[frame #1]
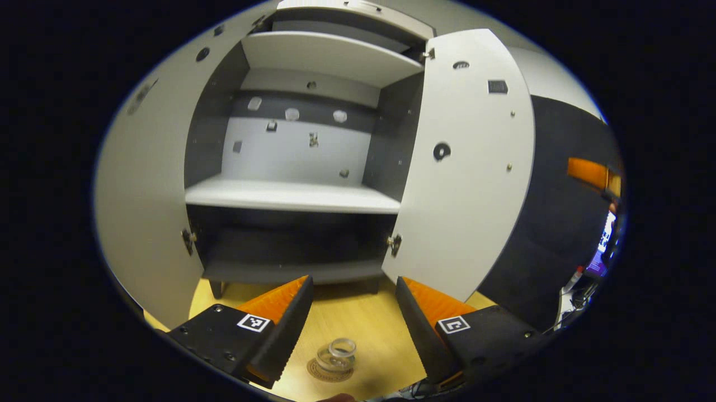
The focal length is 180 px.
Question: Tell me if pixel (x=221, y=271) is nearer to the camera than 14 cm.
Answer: No

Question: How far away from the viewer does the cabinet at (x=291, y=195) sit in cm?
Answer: It's 33.9 cm away.

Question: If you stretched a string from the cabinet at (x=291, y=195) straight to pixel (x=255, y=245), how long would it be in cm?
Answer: 19.9 cm

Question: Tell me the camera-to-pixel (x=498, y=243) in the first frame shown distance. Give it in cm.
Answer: The depth is 17.9 cm.

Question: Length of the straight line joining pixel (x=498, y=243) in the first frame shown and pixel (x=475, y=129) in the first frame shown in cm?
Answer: Just about 20.0 cm.

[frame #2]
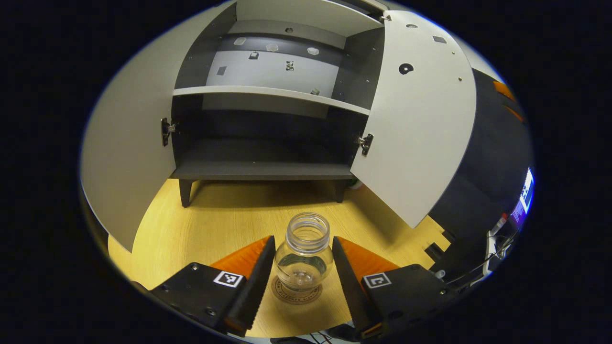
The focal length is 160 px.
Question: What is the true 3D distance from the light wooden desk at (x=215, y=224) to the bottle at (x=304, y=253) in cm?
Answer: Estimated: 26.3 cm.

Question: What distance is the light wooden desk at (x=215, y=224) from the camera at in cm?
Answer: The camera is 28.0 cm from the light wooden desk at (x=215, y=224).

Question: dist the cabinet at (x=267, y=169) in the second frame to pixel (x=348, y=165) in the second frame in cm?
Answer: Close to 22.6 cm.

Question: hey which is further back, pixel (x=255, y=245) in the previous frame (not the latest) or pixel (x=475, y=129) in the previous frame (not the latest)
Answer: Looks like pixel (x=255, y=245) in the previous frame (not the latest).

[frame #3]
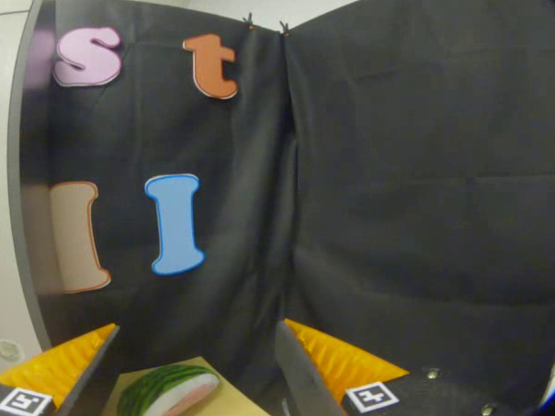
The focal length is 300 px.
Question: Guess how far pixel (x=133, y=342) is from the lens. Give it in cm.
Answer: Looks like 67.6 cm.

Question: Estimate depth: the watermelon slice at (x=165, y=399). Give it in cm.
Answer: 44.0 cm.

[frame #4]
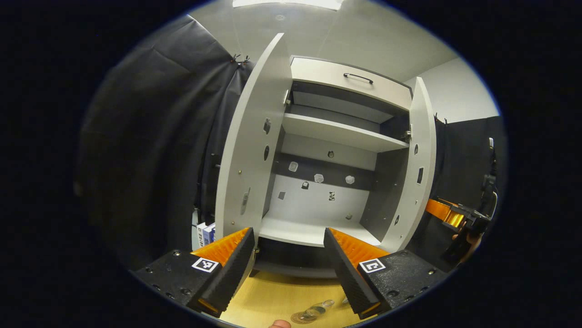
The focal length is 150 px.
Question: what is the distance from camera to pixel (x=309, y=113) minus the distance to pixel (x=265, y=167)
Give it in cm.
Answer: Close to 32.1 cm.

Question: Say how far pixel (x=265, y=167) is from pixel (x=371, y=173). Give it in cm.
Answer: About 55.1 cm, straight-line.

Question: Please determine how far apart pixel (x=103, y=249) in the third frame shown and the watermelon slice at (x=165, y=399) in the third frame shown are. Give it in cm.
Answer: I get 43.2 cm.

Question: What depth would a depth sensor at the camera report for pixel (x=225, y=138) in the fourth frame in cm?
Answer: Its depth is about 71.3 cm.

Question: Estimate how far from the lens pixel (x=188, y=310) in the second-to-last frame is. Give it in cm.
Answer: I'd estimate 77.0 cm.

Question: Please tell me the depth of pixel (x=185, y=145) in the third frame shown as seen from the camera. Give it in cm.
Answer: Looks like 72.6 cm.

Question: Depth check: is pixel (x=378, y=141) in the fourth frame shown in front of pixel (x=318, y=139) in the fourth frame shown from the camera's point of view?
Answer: Yes

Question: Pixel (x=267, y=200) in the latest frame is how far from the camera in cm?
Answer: 58.7 cm from the camera.

